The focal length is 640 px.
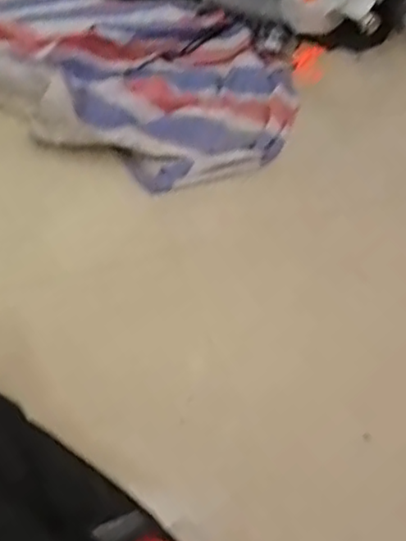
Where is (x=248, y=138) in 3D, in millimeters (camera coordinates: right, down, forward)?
(86, -248, 1210)

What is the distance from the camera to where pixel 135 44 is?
4.747 ft

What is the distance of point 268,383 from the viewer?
2.795ft

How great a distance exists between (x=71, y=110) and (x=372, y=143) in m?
0.560

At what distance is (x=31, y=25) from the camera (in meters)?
1.481

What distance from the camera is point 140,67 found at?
1.423 m

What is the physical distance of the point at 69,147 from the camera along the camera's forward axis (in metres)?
1.210

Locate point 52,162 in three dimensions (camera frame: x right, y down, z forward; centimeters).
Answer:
(-28.4, -20.2, 118.9)

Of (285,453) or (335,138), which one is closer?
(285,453)

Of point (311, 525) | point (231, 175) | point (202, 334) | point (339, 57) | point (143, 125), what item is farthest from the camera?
point (339, 57)

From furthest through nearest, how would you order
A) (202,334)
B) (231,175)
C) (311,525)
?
(231,175) > (202,334) > (311,525)

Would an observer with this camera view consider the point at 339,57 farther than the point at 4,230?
Yes

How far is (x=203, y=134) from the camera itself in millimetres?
1245

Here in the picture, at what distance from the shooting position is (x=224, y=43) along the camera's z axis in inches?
57.89

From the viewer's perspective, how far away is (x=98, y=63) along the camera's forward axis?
140.5 centimetres

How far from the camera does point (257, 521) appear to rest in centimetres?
79.0

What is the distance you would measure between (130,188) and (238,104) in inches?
11.70

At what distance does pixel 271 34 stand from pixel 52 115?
569 millimetres

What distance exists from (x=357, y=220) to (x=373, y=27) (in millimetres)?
528

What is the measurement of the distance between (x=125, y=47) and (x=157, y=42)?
7.7 cm

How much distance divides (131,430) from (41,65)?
83.6 centimetres

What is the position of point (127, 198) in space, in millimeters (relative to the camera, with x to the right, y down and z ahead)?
(-134, -127, 1130)

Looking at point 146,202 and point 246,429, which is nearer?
point 246,429
